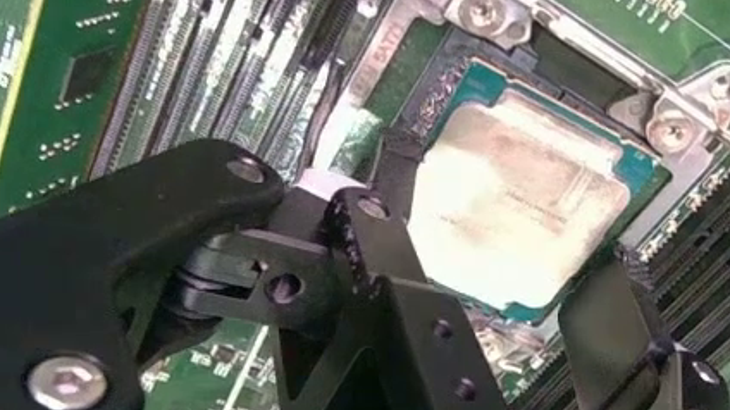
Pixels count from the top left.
Operator: What's the camera depth reading for the socket located at column 479, row 16? Measure in centimetres.
Robot: About 12.8 cm.
Operator: Is the cpu located at column 522, row 197's width under 2 cm? (Y/N)
Robot: N.
Operator: What's the range from the camera to the cpu located at column 522, row 197? Measure in centimetres.
Robot: About 14.7 cm.
Operator: How far is the cpu located at column 522, row 197 located from the socket located at column 479, row 16? Measure in centimetres.
Robot: About 3.9 cm.
